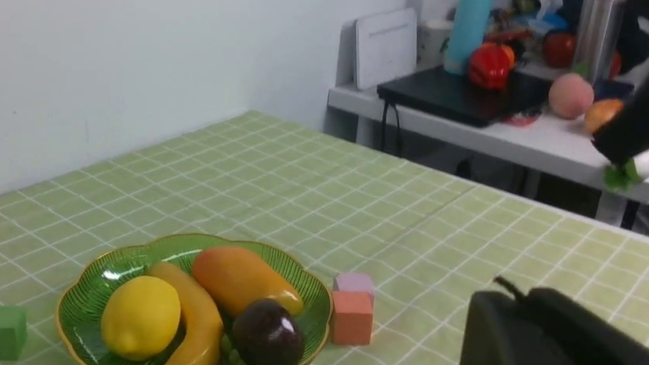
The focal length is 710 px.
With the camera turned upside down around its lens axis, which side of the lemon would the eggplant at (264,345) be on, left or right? left
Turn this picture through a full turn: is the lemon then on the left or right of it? left
